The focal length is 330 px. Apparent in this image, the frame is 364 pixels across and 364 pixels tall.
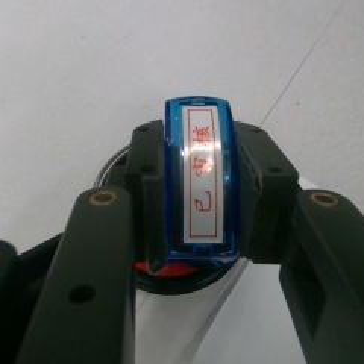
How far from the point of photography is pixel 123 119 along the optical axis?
0.534 feet

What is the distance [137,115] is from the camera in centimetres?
16.4

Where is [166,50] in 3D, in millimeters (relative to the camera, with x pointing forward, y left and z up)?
(176, 9, 70)

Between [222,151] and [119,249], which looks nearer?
[119,249]

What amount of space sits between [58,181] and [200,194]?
3.23 inches

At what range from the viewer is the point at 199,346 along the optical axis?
0.439ft

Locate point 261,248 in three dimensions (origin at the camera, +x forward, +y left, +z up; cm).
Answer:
(9.2, -2.2, -1.8)

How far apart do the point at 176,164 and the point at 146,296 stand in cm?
6.7

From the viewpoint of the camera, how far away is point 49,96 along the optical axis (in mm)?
165

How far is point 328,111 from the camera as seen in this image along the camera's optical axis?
0.170m

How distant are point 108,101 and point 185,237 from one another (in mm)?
95

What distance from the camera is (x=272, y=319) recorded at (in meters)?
0.138

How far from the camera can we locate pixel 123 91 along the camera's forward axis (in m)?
0.168

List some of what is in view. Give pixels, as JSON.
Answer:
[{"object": "blue see-through stamp", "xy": [202, 172]}]

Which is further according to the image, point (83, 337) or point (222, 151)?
point (222, 151)

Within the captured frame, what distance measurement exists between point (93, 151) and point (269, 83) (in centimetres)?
9.7

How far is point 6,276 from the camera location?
0.058 m

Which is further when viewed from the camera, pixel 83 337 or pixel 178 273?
pixel 178 273
